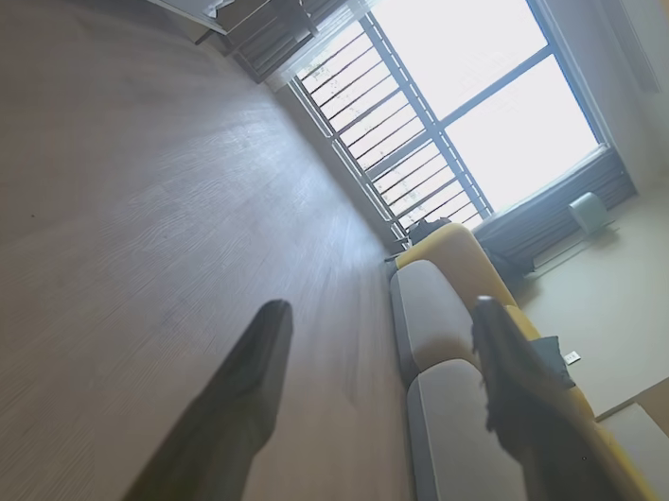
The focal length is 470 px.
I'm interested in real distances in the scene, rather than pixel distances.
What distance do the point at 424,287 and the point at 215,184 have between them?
1297 mm

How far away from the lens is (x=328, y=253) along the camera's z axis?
2.21 m

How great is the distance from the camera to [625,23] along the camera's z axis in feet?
9.50

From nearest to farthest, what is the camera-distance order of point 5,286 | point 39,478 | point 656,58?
point 39,478 → point 5,286 → point 656,58

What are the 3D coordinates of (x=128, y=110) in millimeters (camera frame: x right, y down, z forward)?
(-563, -386, 1356)

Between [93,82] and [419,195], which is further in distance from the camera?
[419,195]

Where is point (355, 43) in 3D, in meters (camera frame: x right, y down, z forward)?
(0.151, -1.489, 3.371)

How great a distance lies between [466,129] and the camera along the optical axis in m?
3.50

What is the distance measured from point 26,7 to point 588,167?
3.47m

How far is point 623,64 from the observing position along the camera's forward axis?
311.5 centimetres

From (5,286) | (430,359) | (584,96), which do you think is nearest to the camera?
(5,286)

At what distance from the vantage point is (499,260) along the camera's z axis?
3.42 metres

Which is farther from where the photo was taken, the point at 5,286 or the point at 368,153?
the point at 368,153

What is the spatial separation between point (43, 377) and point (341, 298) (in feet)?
4.45

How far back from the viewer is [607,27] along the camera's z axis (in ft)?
10.02

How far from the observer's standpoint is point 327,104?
350.5 centimetres

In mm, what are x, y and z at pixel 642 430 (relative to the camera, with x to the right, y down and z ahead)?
(1372, 813, 1899)

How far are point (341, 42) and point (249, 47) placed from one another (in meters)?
0.78

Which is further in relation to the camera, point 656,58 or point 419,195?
point 419,195

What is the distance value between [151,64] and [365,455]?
4.884 feet

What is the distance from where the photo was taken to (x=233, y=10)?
2242 millimetres

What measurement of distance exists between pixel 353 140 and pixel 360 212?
0.55 metres

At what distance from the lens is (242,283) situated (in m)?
1.32
